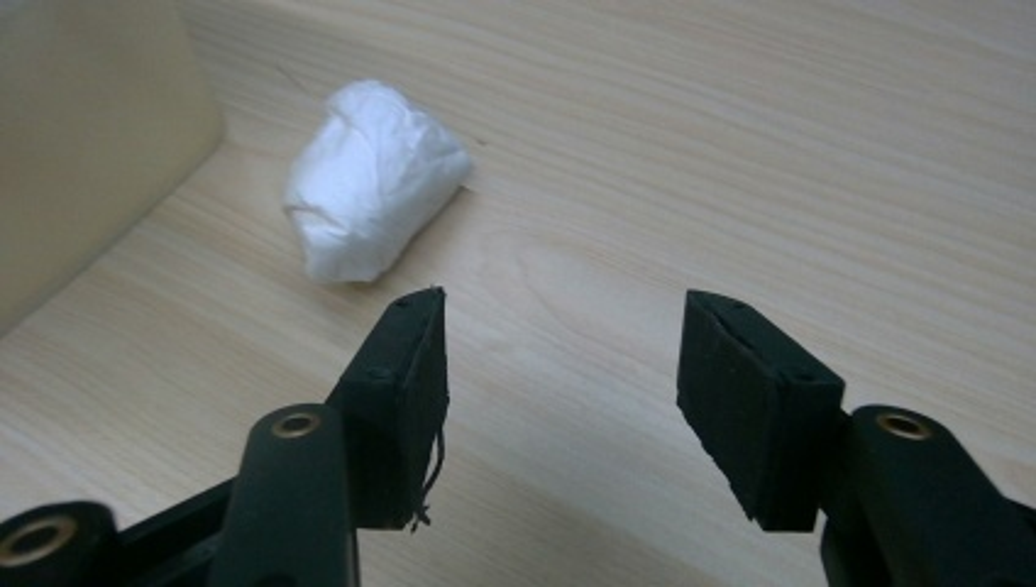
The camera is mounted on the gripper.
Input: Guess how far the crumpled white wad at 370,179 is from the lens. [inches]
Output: 6.0 inches
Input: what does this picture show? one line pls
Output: An open dark gripper over a light wood-grain surface, with a crumpled white wad nearby and part of a beige object at the left edge.
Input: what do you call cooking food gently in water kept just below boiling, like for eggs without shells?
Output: Poaching
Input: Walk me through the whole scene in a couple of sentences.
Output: A crumpled white wad, which looks like tissue or paper, lies on a pale wood-grain surface toward the upper left. Part of a smooth beige object shows at the left edge. Two dark gripper fingers reach in from the bottom, open with nothing between them.
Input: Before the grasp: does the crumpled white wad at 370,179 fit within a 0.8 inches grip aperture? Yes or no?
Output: no
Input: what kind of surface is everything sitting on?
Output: Light wood-grain surface
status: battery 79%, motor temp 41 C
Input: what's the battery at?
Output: 79%
